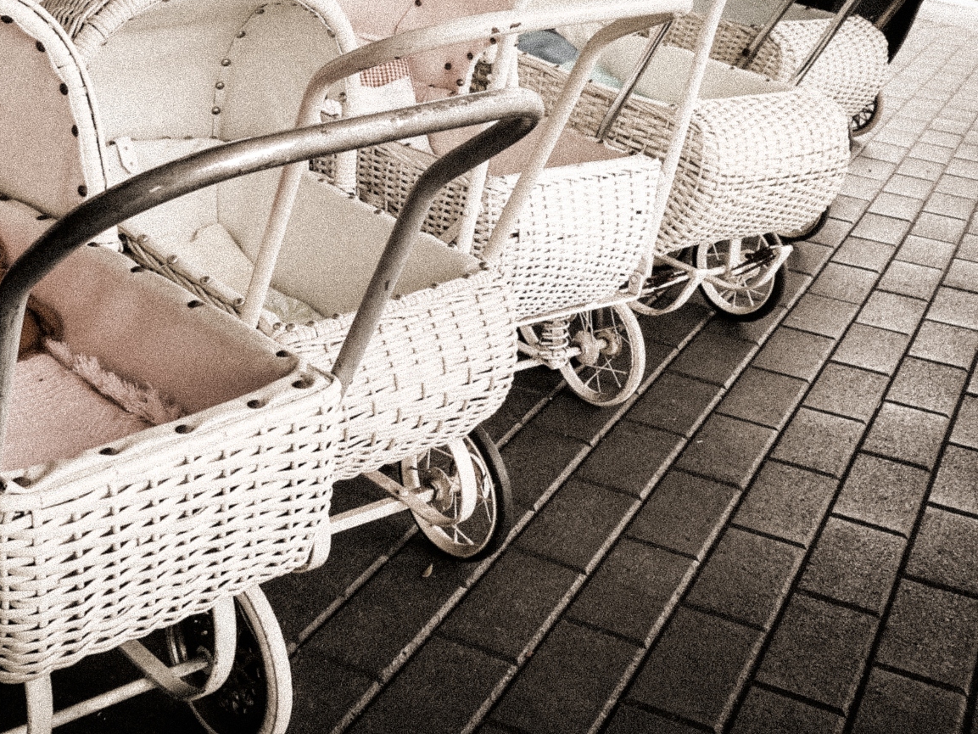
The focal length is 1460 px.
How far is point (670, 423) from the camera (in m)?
1.782
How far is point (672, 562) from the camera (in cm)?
153.2
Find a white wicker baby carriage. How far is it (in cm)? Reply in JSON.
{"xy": [324, 226], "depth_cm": 148.4}
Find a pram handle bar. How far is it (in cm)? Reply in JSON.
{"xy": [192, 181], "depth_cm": 83.6}
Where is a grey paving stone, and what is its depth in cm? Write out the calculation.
Pixel: (389, 609)
Edges: (332, 658), (449, 560)
Size in pixels = √((449 - 332)² + (658 - 560)²) = 153 px
Real size ≈ 15.1 cm
Distance from the camera = focal length · real size / size in pixels = 1460 · 15.1 / 153 = 144.1 cm
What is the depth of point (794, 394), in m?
1.862
